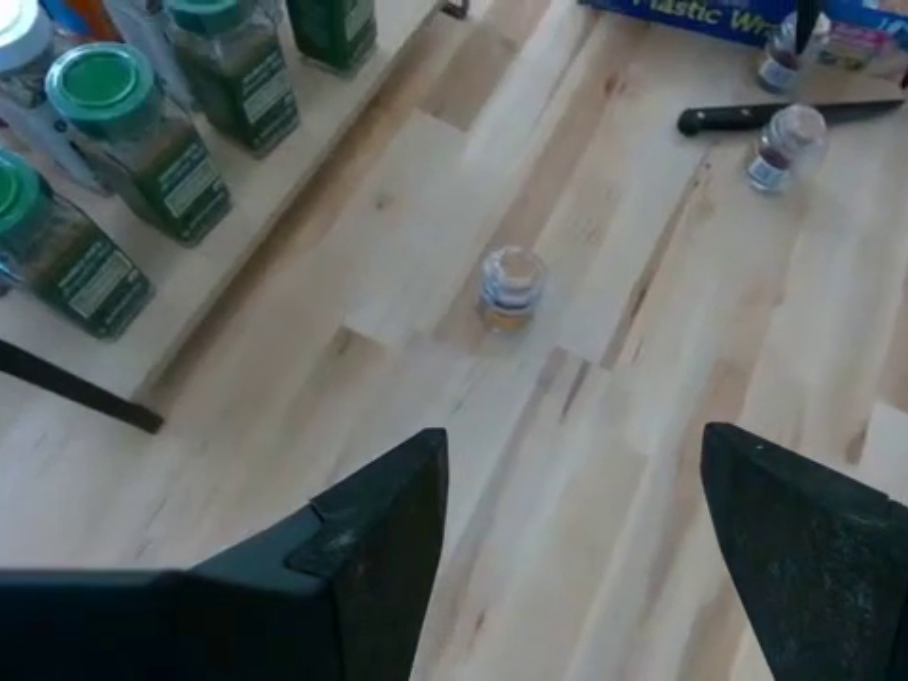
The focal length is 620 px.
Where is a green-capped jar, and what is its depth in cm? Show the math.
Location: (144, 148)
Endpoints: (72, 50), (208, 229)
Size in pixels = sqrt((208 - 72)^2 + (229 - 50)^2) = 225 px
Real size: about 10.9 cm
Depth = focal length * real size / size in pixels = 620 * 10.9 / 225 = 30.0 cm
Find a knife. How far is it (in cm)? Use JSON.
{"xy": [712, 120], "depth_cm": 48.9}
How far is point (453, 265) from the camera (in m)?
0.427
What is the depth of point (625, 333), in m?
0.426
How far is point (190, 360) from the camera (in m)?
0.382
